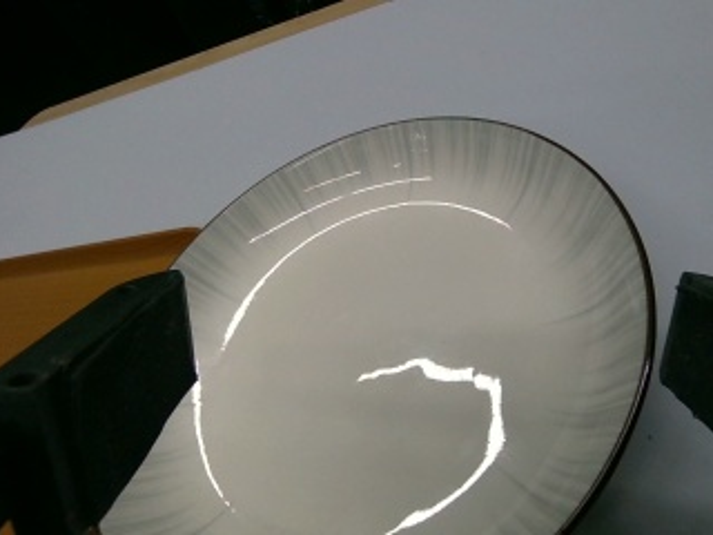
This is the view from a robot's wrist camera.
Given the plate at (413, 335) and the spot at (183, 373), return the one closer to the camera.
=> the spot at (183, 373)
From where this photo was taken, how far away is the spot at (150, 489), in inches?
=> 6 in
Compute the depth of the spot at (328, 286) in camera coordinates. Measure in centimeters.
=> 20 cm
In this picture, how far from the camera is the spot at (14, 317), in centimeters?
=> 31 cm
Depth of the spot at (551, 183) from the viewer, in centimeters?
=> 16 cm
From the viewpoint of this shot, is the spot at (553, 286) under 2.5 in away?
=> no
